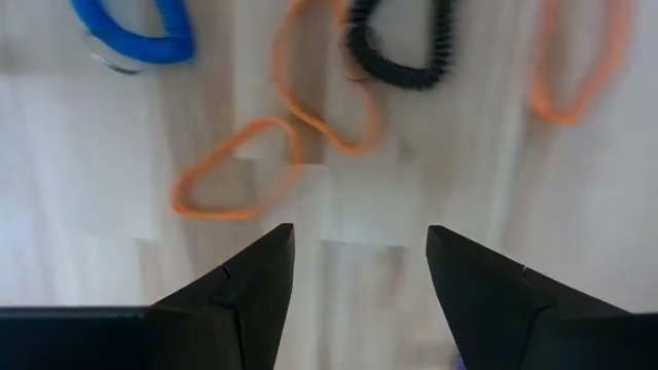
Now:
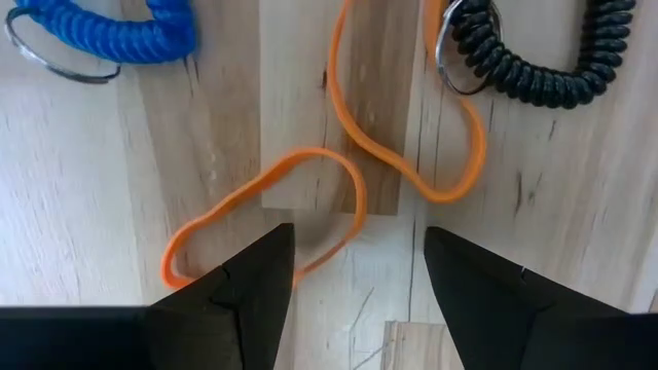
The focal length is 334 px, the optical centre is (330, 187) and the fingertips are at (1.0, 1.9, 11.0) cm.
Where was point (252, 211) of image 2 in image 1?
[228, 159]
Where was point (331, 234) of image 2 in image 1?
[280, 177]
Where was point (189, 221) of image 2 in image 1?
[188, 167]
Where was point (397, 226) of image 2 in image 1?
[324, 171]
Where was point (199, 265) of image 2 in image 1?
[196, 201]
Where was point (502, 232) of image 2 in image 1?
[393, 176]
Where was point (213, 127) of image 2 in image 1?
[205, 104]
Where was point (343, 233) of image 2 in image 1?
[289, 177]
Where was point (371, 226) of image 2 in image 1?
[307, 172]
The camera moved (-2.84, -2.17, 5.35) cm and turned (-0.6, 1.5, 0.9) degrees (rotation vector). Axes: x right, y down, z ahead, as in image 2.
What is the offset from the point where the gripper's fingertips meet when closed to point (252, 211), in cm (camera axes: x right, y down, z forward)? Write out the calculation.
Same point in image 1: (228, 159)
Lens distortion: small
With the camera's turn undone = (228, 159) rotated by (0.6, -1.5, -0.9) degrees = (218, 157)
Disparity in y = 157 - 211 = -54 px
Pixels from centre = 157 - 187 = -30 px
Depth = (focal length * move down - pixels from centre * move ahead) / disparity = (334 * (-2.17) - (-30) * 5.35) / (-54) = (-724.78 - (-160.5)) / (-54) = -564.28 / (-54) = 10.4 cm
Right of the camera = (x - centre x) * depth / focal length = (252 - 330) * 10.4 / 334 = -2.4 cm
Down from the camera = (y - centre y) * depth / focal length = (211 - 187) * 10.4 / 334 = 0.7 cm
Offset = (right, down, depth) - fingertips = (-2.4, 0.7, 10.4) - (1.0, 1.9, 11.0) = (-3.4, -1.2, -0.6) cm
Between the fingers? maybe
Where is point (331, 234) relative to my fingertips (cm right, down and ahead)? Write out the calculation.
Same point in image 1: (280, 177)
Lens distortion: small
With the camera's turn undone = (280, 177) rotated by (0.6, -1.5, -0.9) degrees = (271, 174)
Disparity in x = 271 - 331 = -60 px
Pixels from centre = 271 - 330 = -59 px
Depth = (focal length * move right - pixels from centre * move ahead) / disparity = (334 * (-2.84) - (-59) * 5.35) / (-60) = (-948.56 - (-315.65)) / (-60) = -632.91 / (-60) = 10.5 cm
Right of the camera = (x - centre x) * depth / focal length = (331 - 330) * 10.5 / 334 = 0.0 cm
Down from the camera = (y - centre y) * depth / focal length = (234 - 187) * 10.5 / 334 = 1.5 cm
Offset = (right, down, depth) - fingertips = (0.0, 1.5, 10.5) - (1.0, 1.9, 11.0) = (-1.0, -0.4, -0.5) cm
Between the fingers? yes
